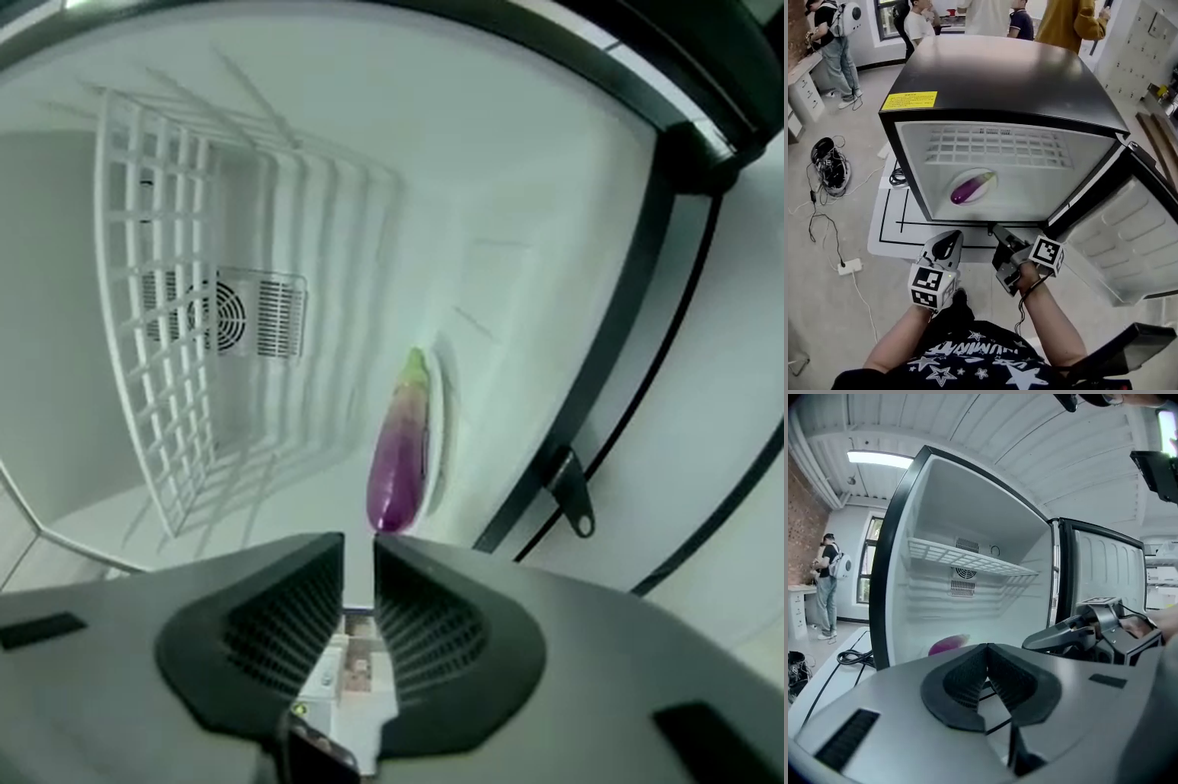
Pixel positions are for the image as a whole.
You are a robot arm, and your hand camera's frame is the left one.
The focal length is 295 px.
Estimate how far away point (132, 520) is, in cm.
29.2
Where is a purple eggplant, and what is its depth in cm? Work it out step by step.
Pixel: (400, 452)
Opposite edges: (379, 435), (429, 445)
Span in the image = √((429 - 379)² + (445 - 435)²) = 51 px
Actual span ≈ 5.3 cm
Depth = focal length × actual span / span in the image = 295 × 5.3 / 51 = 30.7 cm
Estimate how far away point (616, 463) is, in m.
0.160
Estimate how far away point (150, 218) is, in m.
0.181
